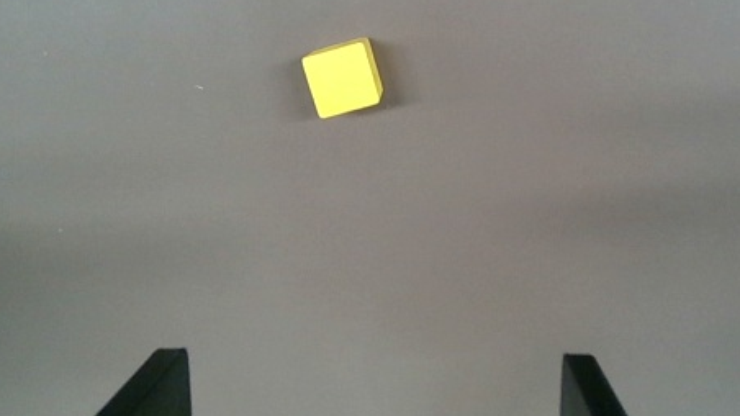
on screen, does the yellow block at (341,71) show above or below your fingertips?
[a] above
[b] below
a
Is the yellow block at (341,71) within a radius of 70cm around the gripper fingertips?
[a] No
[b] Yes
b
